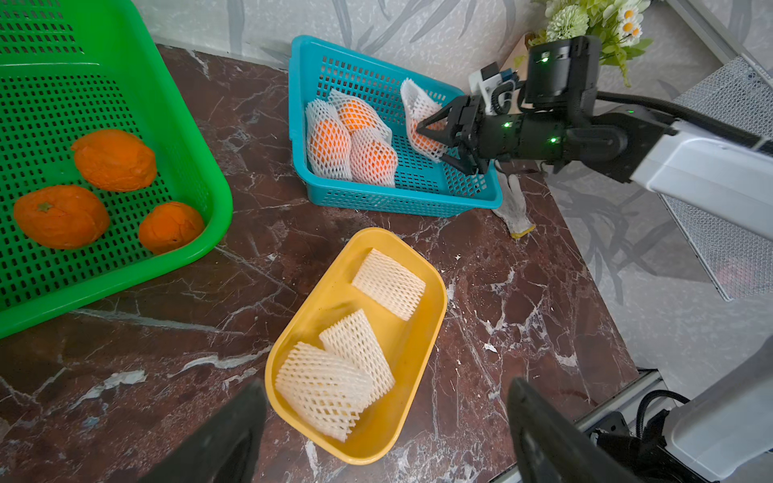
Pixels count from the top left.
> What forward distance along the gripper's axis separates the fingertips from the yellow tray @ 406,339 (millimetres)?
232
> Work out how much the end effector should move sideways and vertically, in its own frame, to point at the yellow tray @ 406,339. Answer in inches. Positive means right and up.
1.3, -8.4
